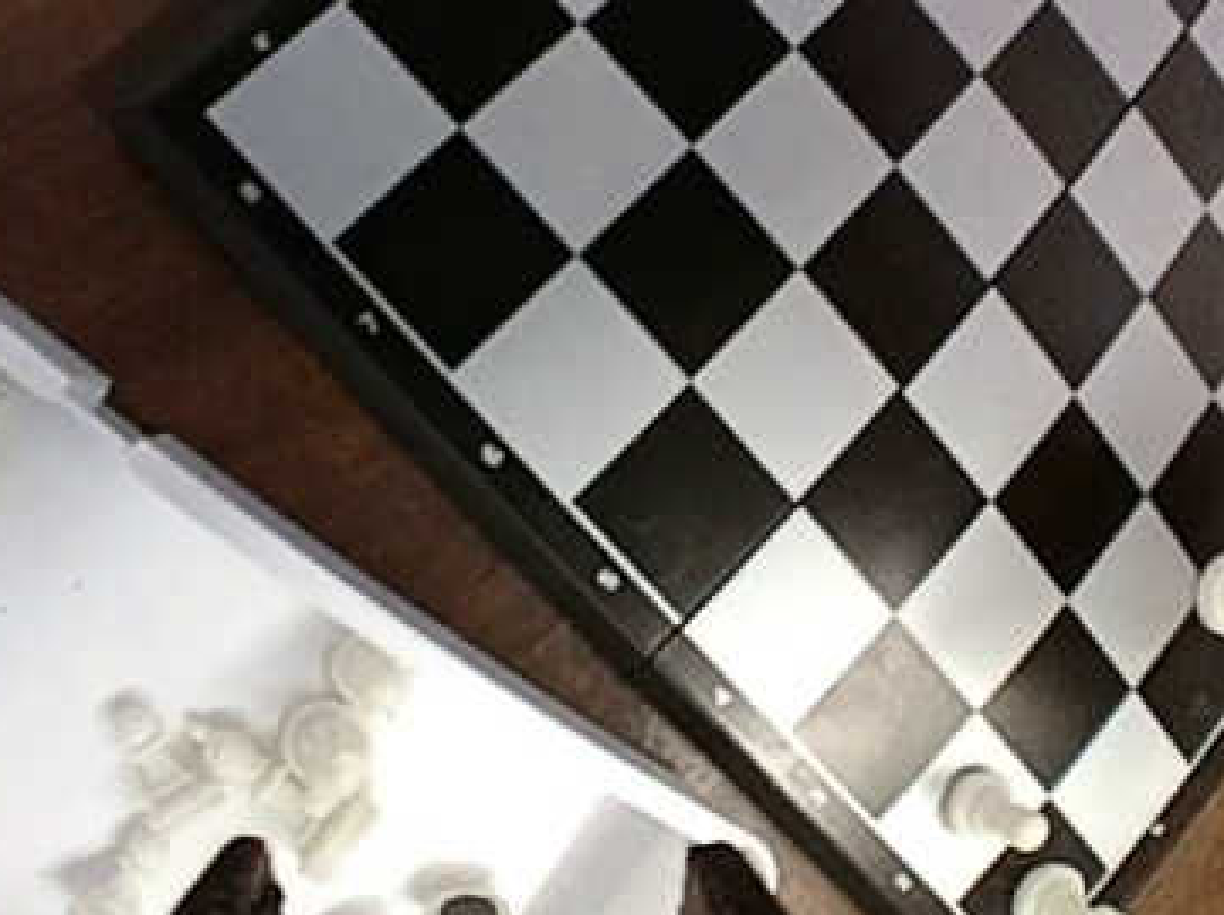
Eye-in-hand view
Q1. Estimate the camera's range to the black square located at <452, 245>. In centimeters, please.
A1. The depth is 20.5 centimeters.

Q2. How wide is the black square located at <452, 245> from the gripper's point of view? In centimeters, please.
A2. I'd put it at 3.0 centimeters.

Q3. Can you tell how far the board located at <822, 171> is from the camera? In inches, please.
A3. About 8.6 inches from the camera.

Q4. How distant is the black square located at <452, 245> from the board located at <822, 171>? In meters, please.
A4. Estimated: 0.075 meters.

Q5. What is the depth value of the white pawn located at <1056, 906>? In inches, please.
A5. Approximately 8.0 inches.

